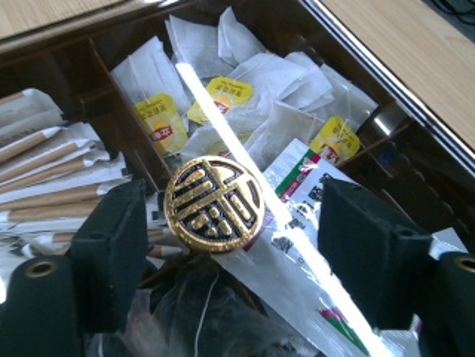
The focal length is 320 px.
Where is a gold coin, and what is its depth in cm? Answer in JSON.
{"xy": [214, 198], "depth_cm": 12.5}
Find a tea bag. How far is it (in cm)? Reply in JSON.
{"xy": [192, 36], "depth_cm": 18.8}
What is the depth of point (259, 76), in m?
0.174
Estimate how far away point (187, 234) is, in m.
0.120
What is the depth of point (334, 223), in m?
0.089
